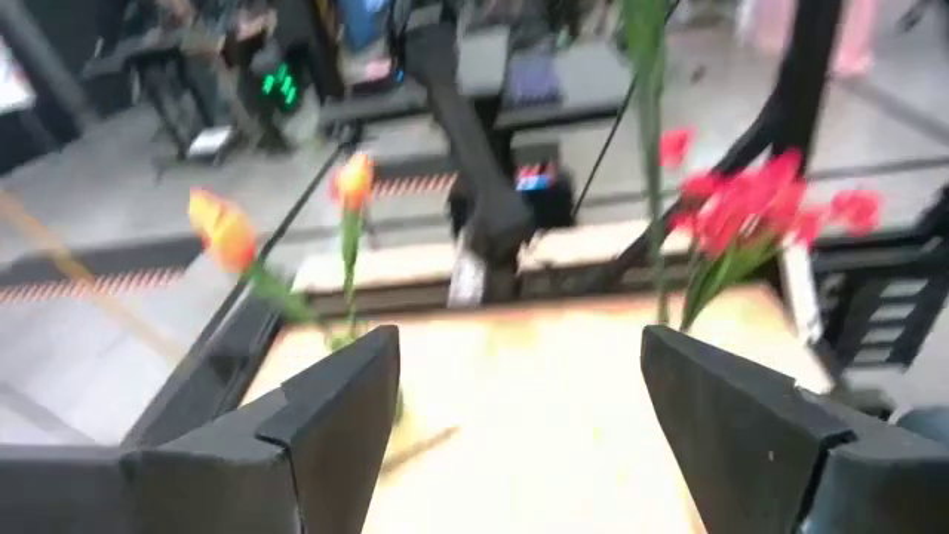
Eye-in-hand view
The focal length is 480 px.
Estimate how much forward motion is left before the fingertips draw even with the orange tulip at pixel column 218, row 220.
Approximately 24.9 cm.
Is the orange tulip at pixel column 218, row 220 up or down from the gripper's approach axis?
Down.
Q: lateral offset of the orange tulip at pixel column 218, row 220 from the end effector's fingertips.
Left 20.4 cm.
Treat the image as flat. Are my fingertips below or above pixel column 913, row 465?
Above.
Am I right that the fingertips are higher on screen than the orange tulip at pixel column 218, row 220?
No.
